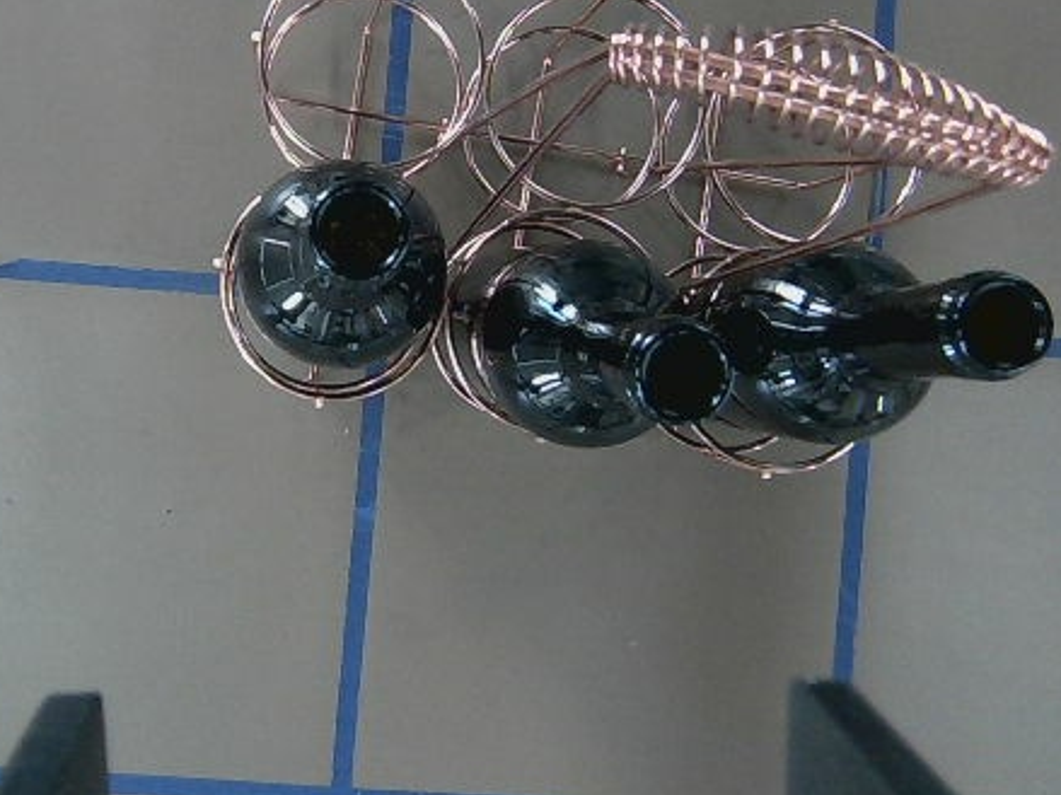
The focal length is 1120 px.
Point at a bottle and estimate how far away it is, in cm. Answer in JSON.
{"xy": [837, 339], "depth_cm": 35.3}
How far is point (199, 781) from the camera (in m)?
0.525
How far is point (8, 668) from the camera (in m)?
0.523
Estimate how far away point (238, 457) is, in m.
0.529
